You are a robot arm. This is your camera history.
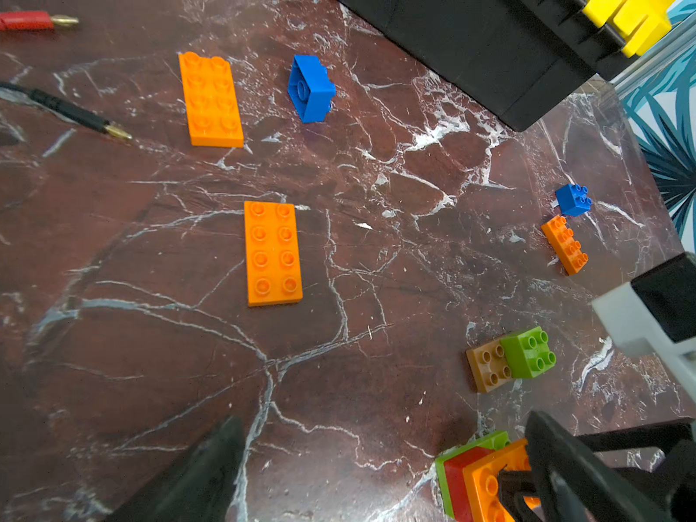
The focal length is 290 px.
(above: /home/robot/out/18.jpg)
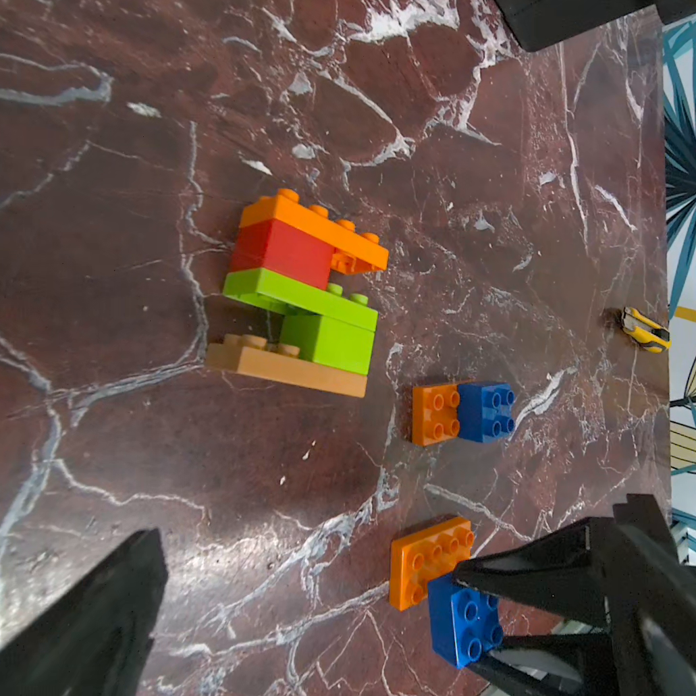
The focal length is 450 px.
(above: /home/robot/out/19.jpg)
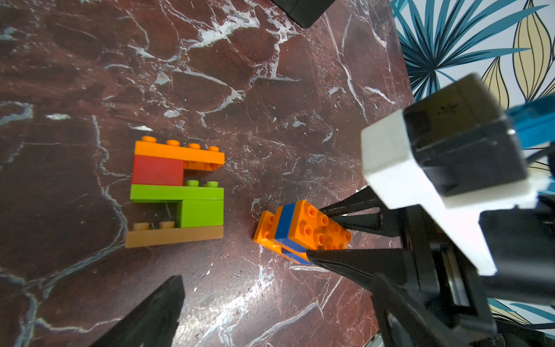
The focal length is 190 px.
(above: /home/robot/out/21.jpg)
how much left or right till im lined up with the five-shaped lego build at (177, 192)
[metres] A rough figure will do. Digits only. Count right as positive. -0.07
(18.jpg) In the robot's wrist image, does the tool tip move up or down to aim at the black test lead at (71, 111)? up
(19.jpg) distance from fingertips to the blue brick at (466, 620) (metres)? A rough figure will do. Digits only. 0.17
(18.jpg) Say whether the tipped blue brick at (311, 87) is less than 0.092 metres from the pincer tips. Nope.
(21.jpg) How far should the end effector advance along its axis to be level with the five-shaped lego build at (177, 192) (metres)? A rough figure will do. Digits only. 0.06
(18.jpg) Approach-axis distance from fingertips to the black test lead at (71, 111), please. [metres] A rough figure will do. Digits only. 0.12
